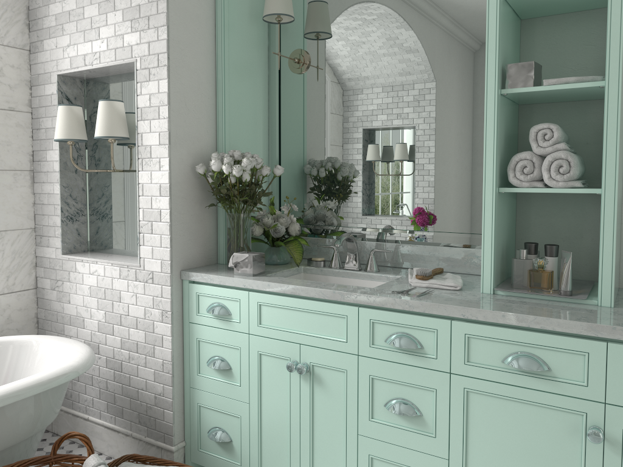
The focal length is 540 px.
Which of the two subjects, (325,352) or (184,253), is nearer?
(325,352)

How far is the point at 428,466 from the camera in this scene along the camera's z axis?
2.18 metres

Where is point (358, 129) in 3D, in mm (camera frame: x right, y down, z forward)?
(269, -462, 3071)

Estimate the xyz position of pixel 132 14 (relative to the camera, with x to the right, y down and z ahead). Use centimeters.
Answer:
(-95, -104, 286)

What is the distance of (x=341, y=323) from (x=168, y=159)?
4.00 ft

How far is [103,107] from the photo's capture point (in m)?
2.87

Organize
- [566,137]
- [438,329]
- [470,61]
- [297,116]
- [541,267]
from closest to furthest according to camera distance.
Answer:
1. [438,329]
2. [566,137]
3. [470,61]
4. [297,116]
5. [541,267]

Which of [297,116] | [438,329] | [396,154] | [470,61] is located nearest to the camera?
[438,329]

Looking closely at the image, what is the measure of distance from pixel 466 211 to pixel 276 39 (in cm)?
157

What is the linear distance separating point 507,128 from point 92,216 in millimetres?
2508

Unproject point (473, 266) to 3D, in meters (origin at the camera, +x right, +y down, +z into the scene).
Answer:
(0.82, 0.29, 2.75)

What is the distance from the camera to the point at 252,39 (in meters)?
3.22

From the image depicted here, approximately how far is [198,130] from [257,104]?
49cm

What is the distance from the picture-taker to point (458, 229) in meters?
2.80

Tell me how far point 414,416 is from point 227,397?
1.01 metres

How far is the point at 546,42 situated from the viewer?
2535mm

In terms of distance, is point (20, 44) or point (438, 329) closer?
point (438, 329)

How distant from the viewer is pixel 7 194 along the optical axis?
328cm

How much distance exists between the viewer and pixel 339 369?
2.38 metres

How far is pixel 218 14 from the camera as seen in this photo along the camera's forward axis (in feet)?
9.88

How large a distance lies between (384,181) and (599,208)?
1071mm

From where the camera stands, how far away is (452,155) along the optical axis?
279 cm
